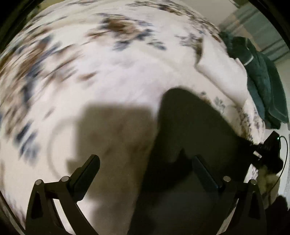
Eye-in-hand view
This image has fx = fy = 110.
how far between the floral blanket located at 112,72 and the surface at 121,203
Measure in meters.
Answer:
0.186 m
the surface at 99,175 further from lens than the floral blanket located at 112,72
Answer:
no
Measure the surface at 128,153 to the surface at 97,144, straight line. Measure in meters.
Answer:
0.040 m
More than 0.2 m between the camera and the surface at 97,144?
Answer:
no
How much further from the lens than the surface at 121,203 is the surface at 119,74? Measure in meters.
Answer:
0.042 m
From this vantage point, how far off is the surface at 87,78? Measure in meters.
Answer:
0.135 m
Could you work out the distance between the surface at 119,74 and the surface at 99,175? Measure in meters.
Answer:
0.144 m
